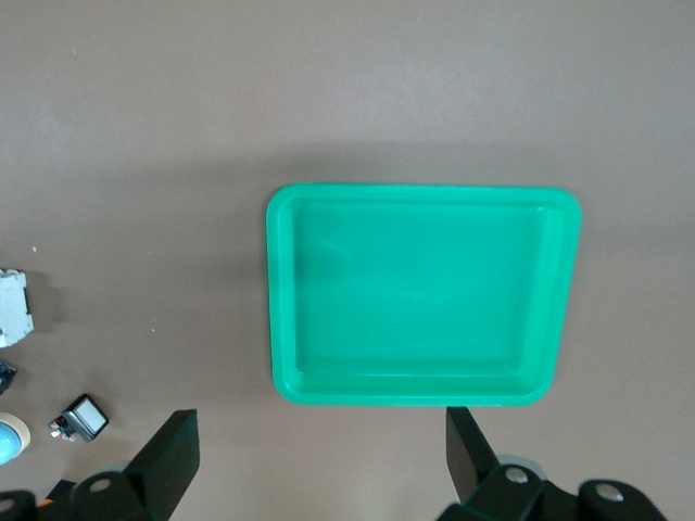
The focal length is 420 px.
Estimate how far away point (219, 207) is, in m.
0.460
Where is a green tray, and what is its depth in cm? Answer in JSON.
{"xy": [418, 295], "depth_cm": 49.0}
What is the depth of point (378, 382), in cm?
51.7
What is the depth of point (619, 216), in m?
0.461
